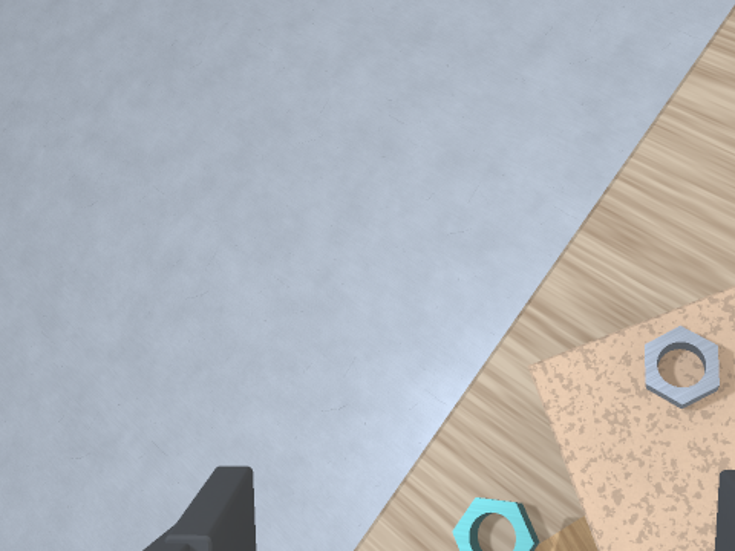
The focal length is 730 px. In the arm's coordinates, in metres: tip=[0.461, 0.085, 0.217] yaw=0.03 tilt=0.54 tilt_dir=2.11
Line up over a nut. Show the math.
Nut: pixel (480, 513)
Going straight down, the gripper lands at: (560, 518)
Offset right in the picture ≈ -0.027 m
Offset up in the picture ≈ 0.002 m
Picture right, in the arm's axes = (cos(yaw), sin(yaw)) = (cos(0.03), sin(0.03)) = (1.000, 0.030)
Picture up, in the arm's axes = (-sin(yaw), cos(yaw)) = (-0.030, 1.000)
Move = offset right × picture right + offset up × picture up = -0.027 × (1.000, 0.030) + 0.002 × (-0.030, 1.000) = (-0.027, 0.001) m
Goal = tip + move = (0.461, 0.085) + (-0.027, 0.001) = (0.434, 0.086) m
Length of the move = √((-0.027)² + 0.001²) = 0.027 m
Lined up before the move (within 0.02 m)? 0.027 ≥ 0.02, so no
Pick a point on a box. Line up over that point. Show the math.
Box: pixel (680, 453)
Going straight down, the gripper lands at: (560, 518)
Offset right in the picture ≈ 0.042 m
Offset up in the picture ≈ 0.018 m
Picture right, in the arm's axes = (cos(yaw), sin(yaw)) = (cos(0.03), sin(0.03)) = (1.000, 0.030)
Picture up, in the arm's axes = (-sin(yaw), cos(yaw)) = (-0.030, 1.000)
Move = offset right × picture right + offset up × picture up = 0.042 × (1.000, 0.030) + 0.018 × (-0.030, 1.000) = (0.041, 0.019) m
Goal = tip + move = (0.461, 0.085) + (0.041, 0.019) = (0.502, 0.104) m
Length of the move = √(0.041² + 0.019²) = 0.045 m
Lined up before the move (within 0.02 m)? 0.045 ≥ 0.02, so no
